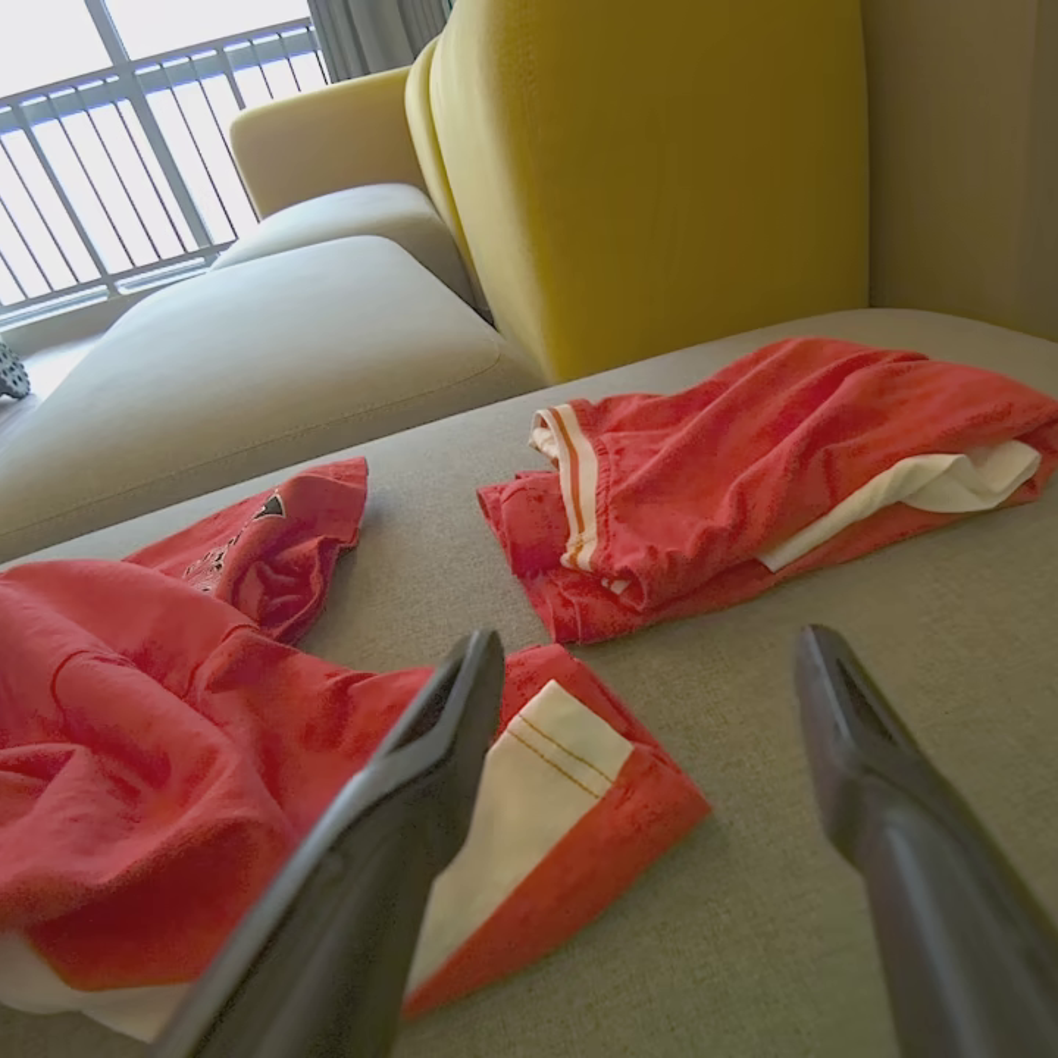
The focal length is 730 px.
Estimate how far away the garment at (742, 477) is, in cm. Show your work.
Actual span ≈ 21.3 cm
Edge pixels: (501, 546), (1038, 393)
Apparent span = √((1038 − 501)² + (546 − 393)²) = 558 px
Depth = focal length × actual span / apparent span = 730 × 21.3 / 558 = 27.9 cm
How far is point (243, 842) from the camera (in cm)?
16.8
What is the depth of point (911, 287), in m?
0.601
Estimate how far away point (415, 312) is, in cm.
80.7
